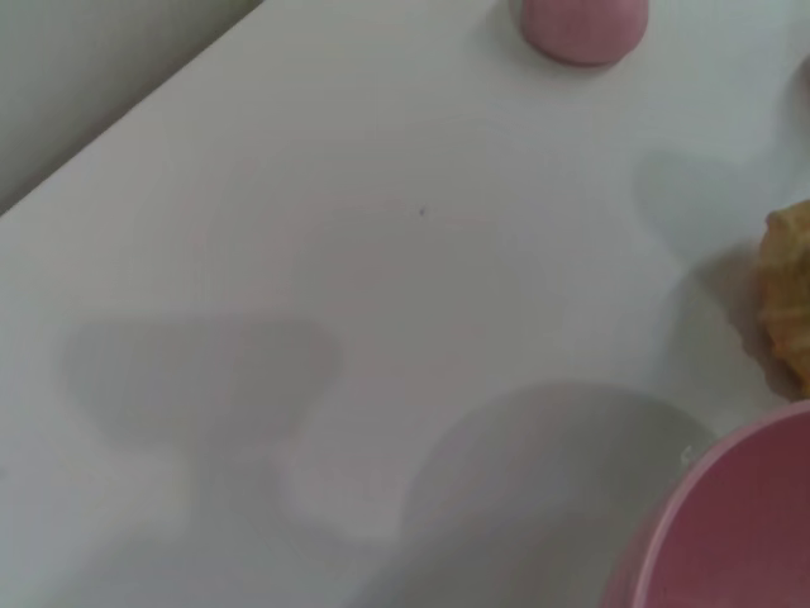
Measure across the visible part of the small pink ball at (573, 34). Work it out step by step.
Actual size ~ 5.9 cm
Opposite edges: (522, 34), (644, 34)
Size in pixels = 644 - 522 = 122 px
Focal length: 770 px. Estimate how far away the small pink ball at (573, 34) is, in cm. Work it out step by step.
Depth = focal length * actual size / size in pixels = 770 * 5.9 / 122 = 37.2 cm
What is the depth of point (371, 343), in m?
0.324
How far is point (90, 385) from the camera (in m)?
0.310
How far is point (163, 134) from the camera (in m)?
0.358
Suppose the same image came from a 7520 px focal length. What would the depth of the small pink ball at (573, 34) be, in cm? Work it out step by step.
Depth = focal length * actual size / size in pixels = 7520 * 5.9 / 122 = 363.7 cm
